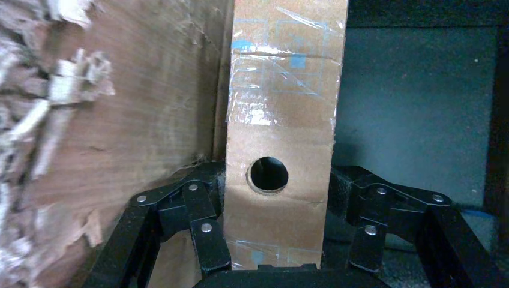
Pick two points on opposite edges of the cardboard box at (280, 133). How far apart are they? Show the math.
Actual size ≈ 5.1 cm
Opposite edges: (228, 129), (333, 137)
Size in pixels = √((333 − 228)² + (137 − 129)²) = 105 px
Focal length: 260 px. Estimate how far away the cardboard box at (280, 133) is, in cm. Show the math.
Distance from the camera = focal length × actual size ÷ size in pixels = 260 × 5.1 ÷ 105 = 12.6 cm
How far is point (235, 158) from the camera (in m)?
0.133
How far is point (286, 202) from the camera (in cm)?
13.0
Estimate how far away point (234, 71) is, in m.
0.129
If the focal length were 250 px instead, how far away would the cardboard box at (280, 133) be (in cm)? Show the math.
Distance from the camera = focal length × actual size ÷ size in pixels = 250 × 5.1 ÷ 105 = 12.1 cm
